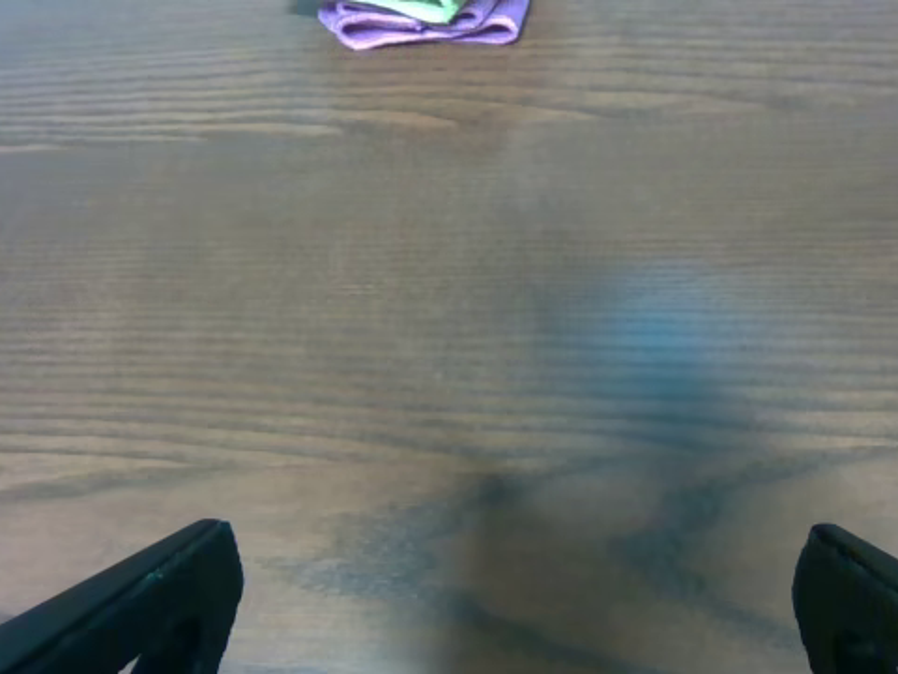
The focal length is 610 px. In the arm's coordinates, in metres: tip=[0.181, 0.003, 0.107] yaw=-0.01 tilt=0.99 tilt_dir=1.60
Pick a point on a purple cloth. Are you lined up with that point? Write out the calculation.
Purple cloth: at (367, 27)
Where the gripper would land if lowered straight down: (529, 628)
Offset right in the picture ≈ -0.087 m
Offset up in the picture ≈ 0.307 m
Picture right, in the arm's axes = (cos(yaw), sin(yaw)) = (cos(-0.01), sin(-0.01)) = (1.000, -0.010)
Picture up, in the arm's axes = (-sin(yaw), cos(yaw)) = (0.010, 1.000)
Move = offset right × picture right + offset up × picture up = -0.087 × (1.000, -0.010) + 0.307 × (0.010, 1.000) = (-0.084, 0.308) m
Goal = tip + move = (0.181, 0.003) + (-0.084, 0.308) = (0.097, 0.311) m
Distance to move = √((-0.084)² + 0.308²) = 0.319 m
Lined up (within 0.02 m)? 0.319 ≥ 0.02, so no
